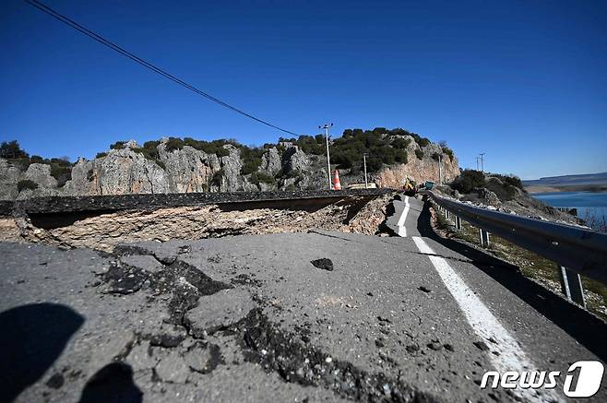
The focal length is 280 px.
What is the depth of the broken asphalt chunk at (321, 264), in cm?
342.7
